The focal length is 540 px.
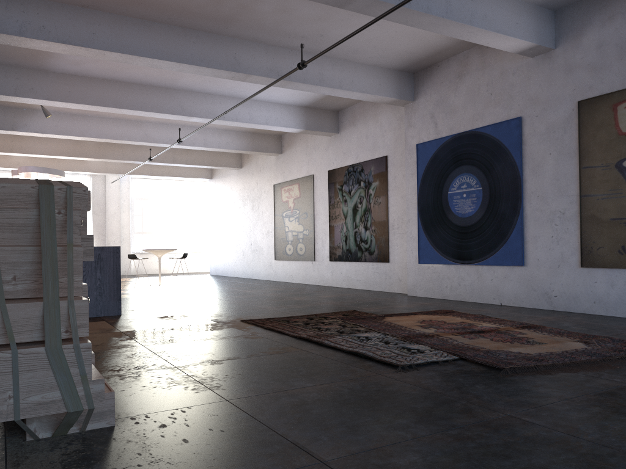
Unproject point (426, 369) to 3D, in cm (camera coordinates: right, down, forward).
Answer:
(65, 88, 387)

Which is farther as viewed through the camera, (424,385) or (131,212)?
(131,212)

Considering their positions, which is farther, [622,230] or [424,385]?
[622,230]

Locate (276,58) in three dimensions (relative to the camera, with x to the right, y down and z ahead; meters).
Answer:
(-0.91, -2.85, 8.21)

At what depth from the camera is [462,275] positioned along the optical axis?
341 inches

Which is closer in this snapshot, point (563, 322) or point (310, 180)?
point (563, 322)

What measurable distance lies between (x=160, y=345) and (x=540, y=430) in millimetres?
3575

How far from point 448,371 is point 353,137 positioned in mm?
8547

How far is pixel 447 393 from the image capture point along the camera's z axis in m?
3.22

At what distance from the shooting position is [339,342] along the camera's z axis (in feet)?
15.9

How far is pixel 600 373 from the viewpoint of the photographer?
12.0ft

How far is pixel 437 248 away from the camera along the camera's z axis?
9.14m

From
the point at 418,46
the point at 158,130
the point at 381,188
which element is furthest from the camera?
the point at 158,130

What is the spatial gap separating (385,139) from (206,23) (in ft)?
14.5

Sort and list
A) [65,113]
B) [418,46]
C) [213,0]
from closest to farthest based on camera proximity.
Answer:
1. [213,0]
2. [418,46]
3. [65,113]

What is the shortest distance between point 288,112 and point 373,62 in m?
3.01

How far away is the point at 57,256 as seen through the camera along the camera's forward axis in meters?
2.54

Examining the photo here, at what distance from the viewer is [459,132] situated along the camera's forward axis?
28.4 feet

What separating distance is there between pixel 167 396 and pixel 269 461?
1283 mm

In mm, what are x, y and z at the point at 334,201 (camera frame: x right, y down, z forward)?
(-32, -1033, 12379)

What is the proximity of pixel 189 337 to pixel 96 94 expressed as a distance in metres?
6.10

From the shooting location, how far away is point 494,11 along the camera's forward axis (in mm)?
6574

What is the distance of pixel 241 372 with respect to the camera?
3878 mm
